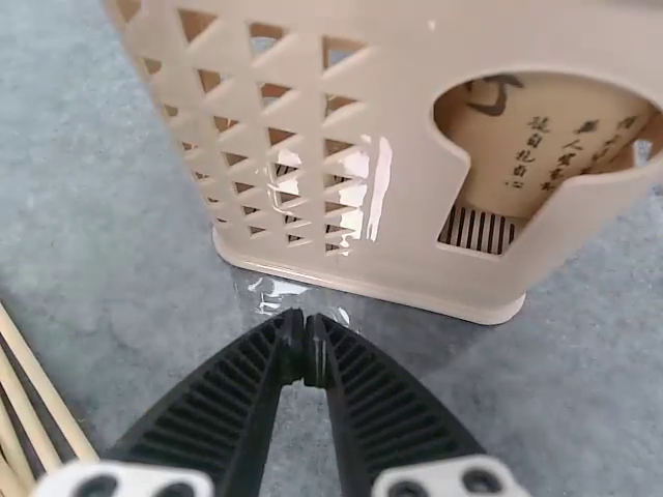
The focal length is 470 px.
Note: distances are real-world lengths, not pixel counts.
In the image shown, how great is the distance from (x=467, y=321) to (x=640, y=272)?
0.286 feet

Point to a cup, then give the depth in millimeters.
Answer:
(540, 134), 108 millimeters

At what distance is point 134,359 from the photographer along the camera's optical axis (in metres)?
0.20

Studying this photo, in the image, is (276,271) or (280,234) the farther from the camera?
(276,271)

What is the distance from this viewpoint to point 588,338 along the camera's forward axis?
0.20m

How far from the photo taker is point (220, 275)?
0.21 meters

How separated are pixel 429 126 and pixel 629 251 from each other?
0.550 ft

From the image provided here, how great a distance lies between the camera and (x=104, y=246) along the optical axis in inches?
8.65

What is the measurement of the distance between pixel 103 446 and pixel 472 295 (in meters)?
0.16

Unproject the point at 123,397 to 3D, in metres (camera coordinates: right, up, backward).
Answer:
(-0.088, -0.060, -0.190)

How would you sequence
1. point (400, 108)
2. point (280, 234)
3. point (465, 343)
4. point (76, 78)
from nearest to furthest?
point (400, 108)
point (280, 234)
point (465, 343)
point (76, 78)

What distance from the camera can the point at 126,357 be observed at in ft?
0.65

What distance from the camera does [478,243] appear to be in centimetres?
15.7

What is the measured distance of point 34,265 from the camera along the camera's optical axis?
0.705 ft

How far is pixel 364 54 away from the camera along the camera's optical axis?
0.09m

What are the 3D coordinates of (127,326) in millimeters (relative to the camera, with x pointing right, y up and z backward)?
(-93, -34, -203)

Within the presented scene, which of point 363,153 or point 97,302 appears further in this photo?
point 97,302

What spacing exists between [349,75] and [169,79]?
48 millimetres
